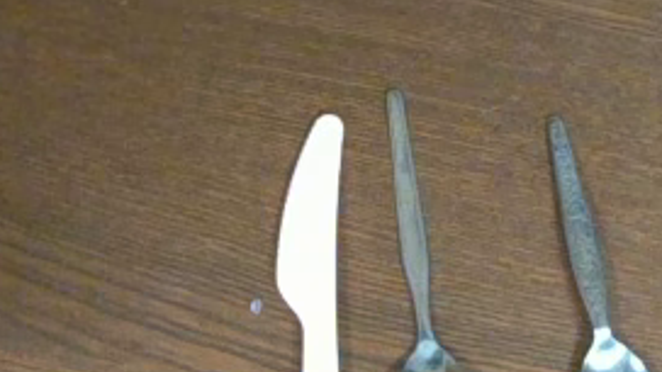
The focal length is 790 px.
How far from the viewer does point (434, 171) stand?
0.311 m

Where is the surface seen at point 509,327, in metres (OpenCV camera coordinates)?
(0.069, 0.054, 0.297)

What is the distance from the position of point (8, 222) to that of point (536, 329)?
20.7cm

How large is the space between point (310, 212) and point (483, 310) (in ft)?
0.251

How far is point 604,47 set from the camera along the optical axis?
316 millimetres

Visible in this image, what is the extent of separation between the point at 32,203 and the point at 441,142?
0.526 ft

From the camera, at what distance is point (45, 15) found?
0.334 metres

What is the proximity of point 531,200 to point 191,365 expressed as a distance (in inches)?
5.70

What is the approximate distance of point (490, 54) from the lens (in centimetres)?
31.8

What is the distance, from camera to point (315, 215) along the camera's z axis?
12.20 inches

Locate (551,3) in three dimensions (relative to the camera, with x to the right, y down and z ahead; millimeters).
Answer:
(92, -76, 321)

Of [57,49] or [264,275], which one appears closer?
[264,275]

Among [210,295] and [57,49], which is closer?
[210,295]

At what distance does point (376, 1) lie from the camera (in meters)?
0.326

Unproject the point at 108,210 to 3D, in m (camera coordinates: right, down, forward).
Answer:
(-0.085, 0.009, 0.316)

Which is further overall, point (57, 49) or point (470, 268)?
point (57, 49)

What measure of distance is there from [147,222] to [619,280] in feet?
0.605

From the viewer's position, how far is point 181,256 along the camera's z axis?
311 millimetres

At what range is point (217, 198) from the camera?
1.032 feet

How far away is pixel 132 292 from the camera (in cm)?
30.9

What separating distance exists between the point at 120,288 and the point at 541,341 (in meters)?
0.161
